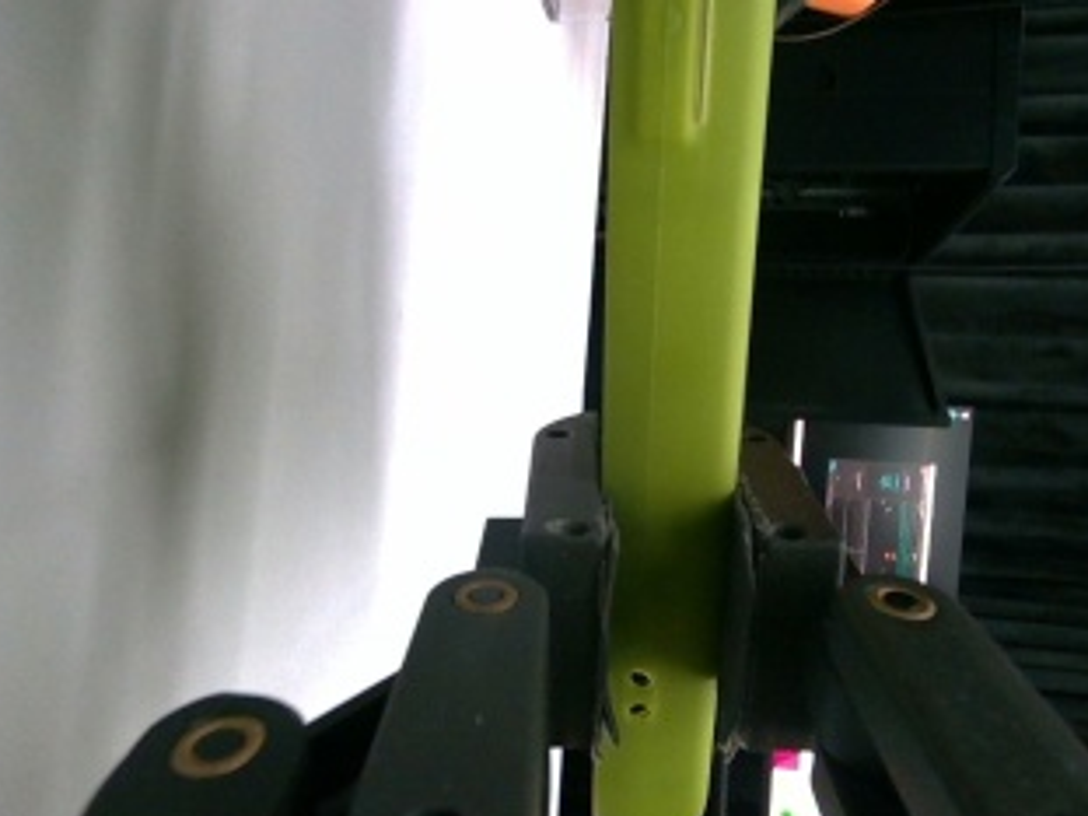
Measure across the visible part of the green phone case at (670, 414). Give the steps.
Real span: about 1.5 cm
Endpoints: (601, 411), (741, 419)
Apparent span = sqrt((741 - 601)^2 + (419 - 411)^2) = 140 px
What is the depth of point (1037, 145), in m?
2.36
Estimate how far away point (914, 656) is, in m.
0.06
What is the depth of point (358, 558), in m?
0.20
